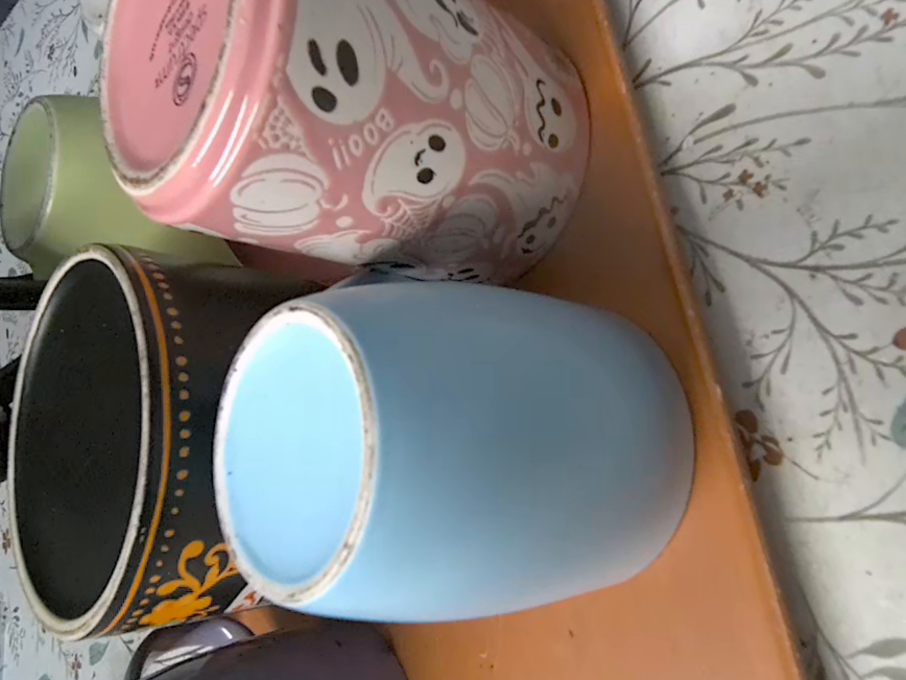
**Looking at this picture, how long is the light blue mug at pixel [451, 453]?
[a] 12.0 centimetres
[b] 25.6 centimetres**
[a] 12.0 centimetres

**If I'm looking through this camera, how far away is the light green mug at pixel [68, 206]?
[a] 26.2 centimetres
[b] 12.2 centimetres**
[a] 26.2 centimetres

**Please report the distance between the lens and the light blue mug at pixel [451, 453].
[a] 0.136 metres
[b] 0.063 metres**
[a] 0.136 metres

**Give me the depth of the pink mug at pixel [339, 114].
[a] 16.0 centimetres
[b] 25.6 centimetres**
[a] 16.0 centimetres

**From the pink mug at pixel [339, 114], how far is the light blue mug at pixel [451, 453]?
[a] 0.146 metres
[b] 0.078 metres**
[b] 0.078 metres

